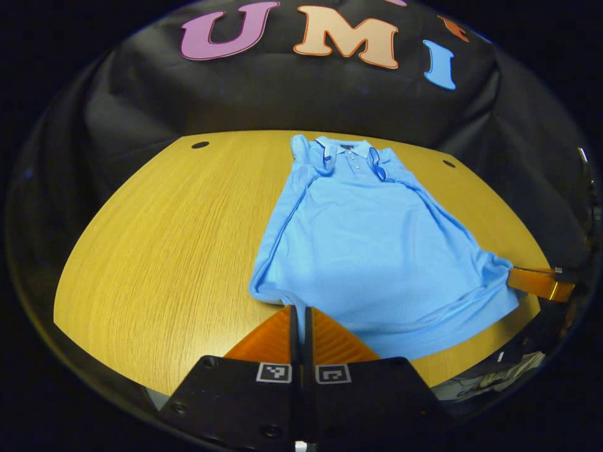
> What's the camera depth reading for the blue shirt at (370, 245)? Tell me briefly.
That's 9.7 inches.
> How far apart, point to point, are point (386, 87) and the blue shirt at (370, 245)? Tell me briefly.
23.3 inches or so.
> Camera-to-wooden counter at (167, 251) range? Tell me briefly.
Maybe 8.7 inches.
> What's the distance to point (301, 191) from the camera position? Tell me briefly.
Point (301, 191) sits about 12.2 inches away.
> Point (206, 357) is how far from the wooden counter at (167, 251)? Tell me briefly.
I get 8.2 inches.
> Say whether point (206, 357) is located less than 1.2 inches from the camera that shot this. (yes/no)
no
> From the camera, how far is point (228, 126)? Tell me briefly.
Estimated at 21.8 inches.
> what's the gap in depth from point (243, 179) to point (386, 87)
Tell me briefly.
Around 3.8 inches, I think.
